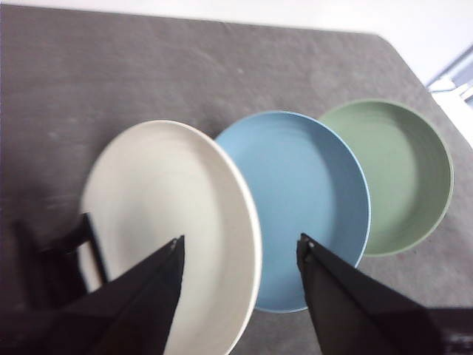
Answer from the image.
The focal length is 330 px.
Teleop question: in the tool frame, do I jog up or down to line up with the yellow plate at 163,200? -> Down.
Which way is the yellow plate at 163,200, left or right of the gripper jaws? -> Left.
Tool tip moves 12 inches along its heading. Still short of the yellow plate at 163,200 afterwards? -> No.
